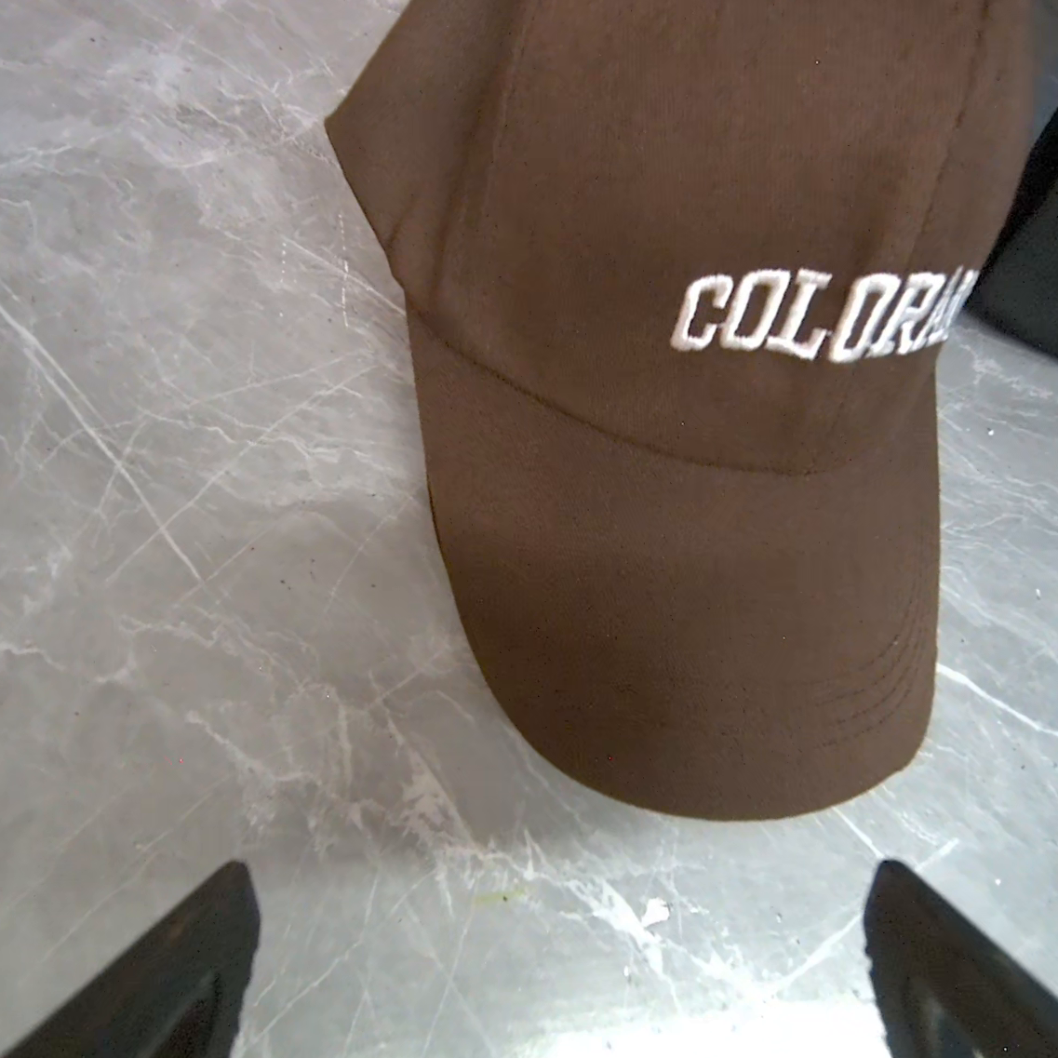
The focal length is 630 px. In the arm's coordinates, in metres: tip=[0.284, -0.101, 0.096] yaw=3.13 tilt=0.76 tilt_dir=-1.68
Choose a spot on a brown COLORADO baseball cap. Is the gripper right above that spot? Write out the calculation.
Brown COLORADO baseball cap: at (683, 197)
Going straight down, the gripper lands at: (539, 825)
Offset right in the picture ≈ 0.026 m
Offset up in the picture ≈ 0.126 m
Picture right, in the arm's axes = (cos(yaw), sin(yaw)) = (cos(3.13), sin(3.13)) = (-1.000, 0.012)
Picture up, in the arm's axes = (-sin(yaw), cos(yaw)) = (-0.012, -1.000)
Move = offset right × picture right + offset up × picture up = 0.026 × (-1.000, 0.012) + 0.126 × (-0.012, -1.000) = (-0.028, -0.126) m
Goal = tip + move = (0.284, -0.101) + (-0.028, -0.126) = (0.256, -0.227) m
Distance to move = √((-0.028)² + (-0.126)²) = 0.129 m
Lined up (within 0.02 m)? 0.129 ≥ 0.02, so no
